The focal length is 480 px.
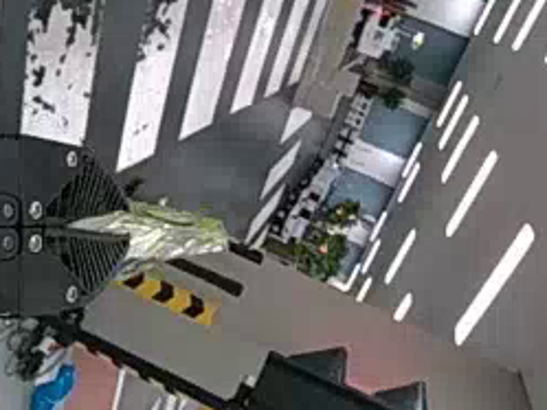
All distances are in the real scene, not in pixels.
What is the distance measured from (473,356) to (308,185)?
27.760 feet

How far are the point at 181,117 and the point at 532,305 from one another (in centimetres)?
272.0

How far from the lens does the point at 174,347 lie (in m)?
2.732

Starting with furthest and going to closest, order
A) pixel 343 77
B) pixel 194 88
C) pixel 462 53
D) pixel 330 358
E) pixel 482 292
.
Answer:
pixel 462 53
pixel 343 77
pixel 482 292
pixel 194 88
pixel 330 358

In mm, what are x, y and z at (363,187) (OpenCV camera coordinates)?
(2676, -511, 14191)

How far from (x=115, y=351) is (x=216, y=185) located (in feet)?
9.762

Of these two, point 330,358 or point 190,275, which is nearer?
point 330,358

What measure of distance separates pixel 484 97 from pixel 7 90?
7.958 meters

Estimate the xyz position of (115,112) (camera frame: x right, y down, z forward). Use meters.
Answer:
(-0.771, -0.449, 2.351)

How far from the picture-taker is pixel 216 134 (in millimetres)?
3983

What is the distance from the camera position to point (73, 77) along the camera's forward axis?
76.39 inches

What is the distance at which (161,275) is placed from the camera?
271.7 centimetres

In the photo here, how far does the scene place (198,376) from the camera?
2749mm

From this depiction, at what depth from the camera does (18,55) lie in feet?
5.331

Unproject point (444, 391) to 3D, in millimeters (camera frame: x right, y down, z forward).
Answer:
(969, 1059, 2630)

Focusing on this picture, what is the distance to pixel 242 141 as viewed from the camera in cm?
489.3

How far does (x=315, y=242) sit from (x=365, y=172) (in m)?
4.007

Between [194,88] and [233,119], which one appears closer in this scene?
[194,88]

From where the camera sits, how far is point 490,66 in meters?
8.640

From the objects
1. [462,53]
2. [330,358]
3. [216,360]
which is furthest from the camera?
[462,53]

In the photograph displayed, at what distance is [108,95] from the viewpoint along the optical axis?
7.320 feet

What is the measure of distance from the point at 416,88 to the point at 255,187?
831.6 cm

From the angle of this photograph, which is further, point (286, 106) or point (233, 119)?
point (286, 106)
